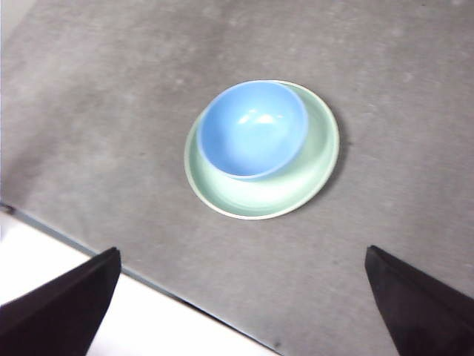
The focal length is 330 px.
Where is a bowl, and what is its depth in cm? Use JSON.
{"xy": [252, 130], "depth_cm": 46.2}
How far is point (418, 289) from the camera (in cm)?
9.0
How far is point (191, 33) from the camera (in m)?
0.57
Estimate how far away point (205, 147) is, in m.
0.41
